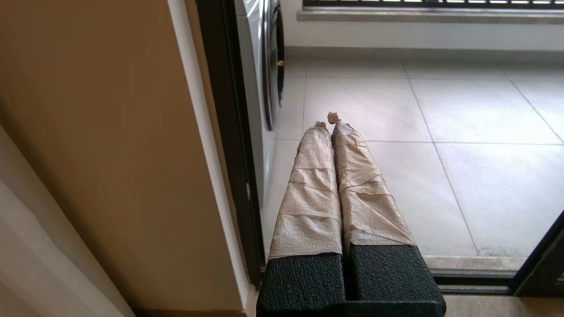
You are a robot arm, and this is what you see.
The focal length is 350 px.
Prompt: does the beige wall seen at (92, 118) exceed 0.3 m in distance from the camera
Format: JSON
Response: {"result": true}

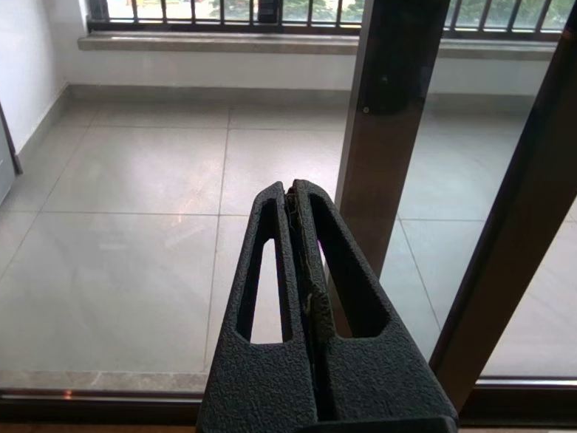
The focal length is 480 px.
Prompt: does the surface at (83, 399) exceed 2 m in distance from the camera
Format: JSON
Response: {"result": false}

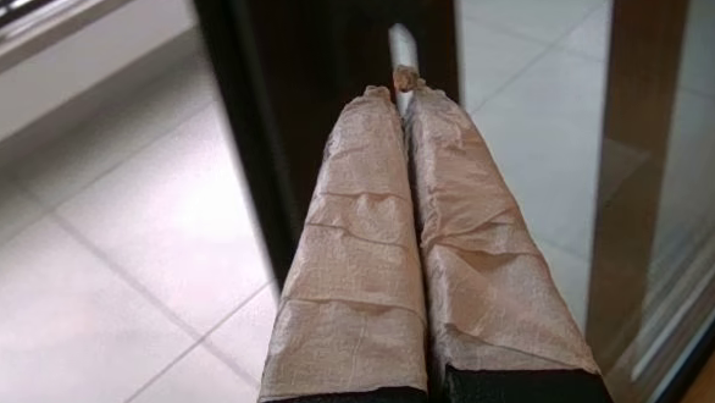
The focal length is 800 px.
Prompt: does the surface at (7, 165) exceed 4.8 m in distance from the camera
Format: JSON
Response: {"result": false}

